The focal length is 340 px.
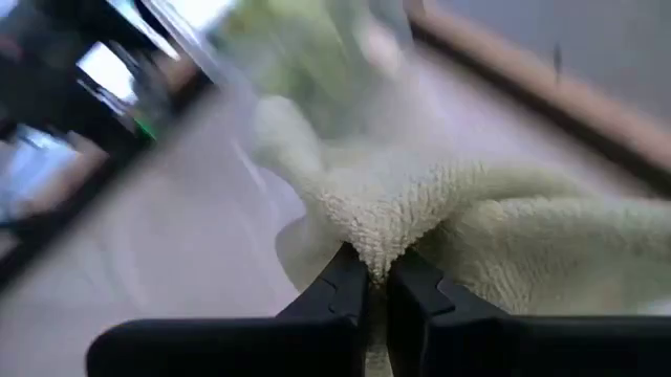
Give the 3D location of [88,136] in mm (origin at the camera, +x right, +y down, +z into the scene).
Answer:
(-330, -70, 441)

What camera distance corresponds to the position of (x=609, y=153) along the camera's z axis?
0.253 m

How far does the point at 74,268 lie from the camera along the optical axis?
0.472 m

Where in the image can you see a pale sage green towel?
[503,226]

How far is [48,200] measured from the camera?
537 millimetres

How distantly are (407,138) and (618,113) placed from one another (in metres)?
0.164

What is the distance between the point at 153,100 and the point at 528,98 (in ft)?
1.620

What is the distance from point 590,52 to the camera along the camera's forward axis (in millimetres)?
286

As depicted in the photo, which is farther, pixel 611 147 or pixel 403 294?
pixel 611 147

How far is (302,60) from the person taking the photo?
0.980 ft

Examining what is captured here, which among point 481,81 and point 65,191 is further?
point 65,191

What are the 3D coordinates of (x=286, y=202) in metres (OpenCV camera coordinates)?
(-0.058, 0.014, 0.363)

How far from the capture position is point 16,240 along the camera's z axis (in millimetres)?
514

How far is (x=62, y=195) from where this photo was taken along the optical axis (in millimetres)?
528

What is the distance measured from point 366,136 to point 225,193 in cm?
18.2

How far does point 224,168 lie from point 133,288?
18.3 centimetres

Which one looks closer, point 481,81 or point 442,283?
point 442,283

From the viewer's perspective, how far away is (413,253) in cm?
8.9
